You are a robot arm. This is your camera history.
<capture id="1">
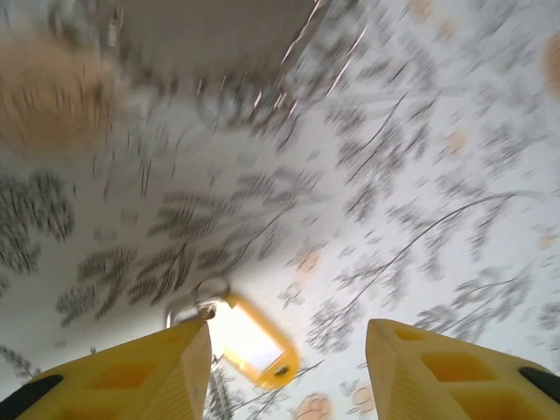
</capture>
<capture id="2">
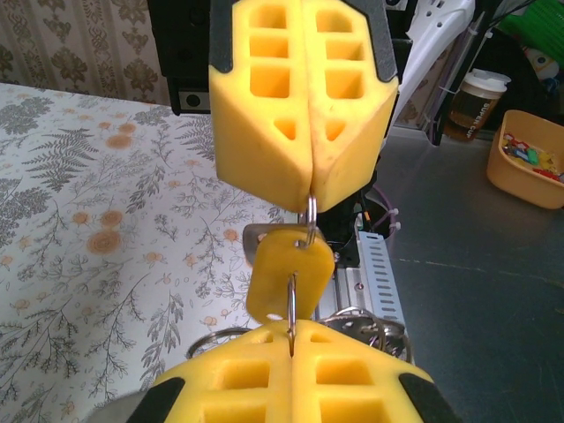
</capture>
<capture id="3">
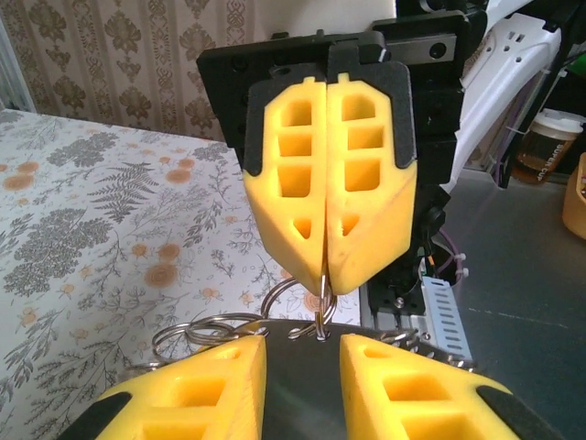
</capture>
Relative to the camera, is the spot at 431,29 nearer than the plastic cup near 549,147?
yep

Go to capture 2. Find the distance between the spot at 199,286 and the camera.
16.5 in

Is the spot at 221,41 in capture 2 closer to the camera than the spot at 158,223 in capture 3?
yep

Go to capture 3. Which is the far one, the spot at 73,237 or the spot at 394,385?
the spot at 73,237

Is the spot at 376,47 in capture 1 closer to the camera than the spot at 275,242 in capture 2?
nope

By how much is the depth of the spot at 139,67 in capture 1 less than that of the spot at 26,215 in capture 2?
13.1 in

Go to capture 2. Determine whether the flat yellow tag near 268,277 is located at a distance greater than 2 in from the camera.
yep

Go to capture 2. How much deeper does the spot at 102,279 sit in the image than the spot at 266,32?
12.3 in

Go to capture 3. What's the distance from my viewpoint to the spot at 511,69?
14.9 in

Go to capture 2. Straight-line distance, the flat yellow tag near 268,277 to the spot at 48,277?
15.9 in

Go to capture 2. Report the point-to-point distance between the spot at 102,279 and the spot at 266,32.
15.6 in

